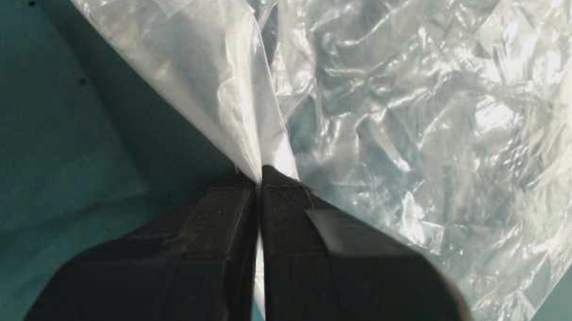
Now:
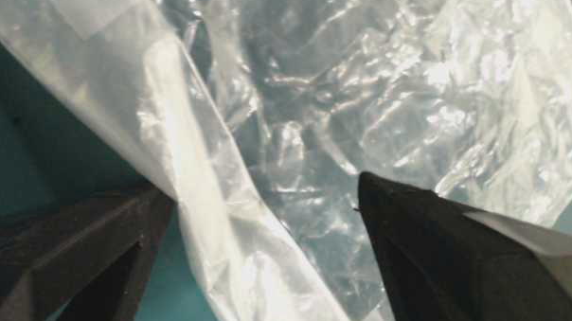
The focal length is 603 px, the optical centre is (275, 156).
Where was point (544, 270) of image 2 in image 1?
on the gripper
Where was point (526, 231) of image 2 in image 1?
on the gripper
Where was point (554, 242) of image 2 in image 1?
on the gripper
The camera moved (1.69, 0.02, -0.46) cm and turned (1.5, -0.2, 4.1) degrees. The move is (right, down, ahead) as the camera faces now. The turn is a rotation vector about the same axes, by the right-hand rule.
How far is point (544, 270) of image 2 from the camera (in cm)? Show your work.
In image 1: it moves with the camera, so can't triangulate
Depth ≈ 8.4 cm
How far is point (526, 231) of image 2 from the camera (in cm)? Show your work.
In image 1: it moves with the camera, so can't triangulate
Depth ≈ 9.8 cm
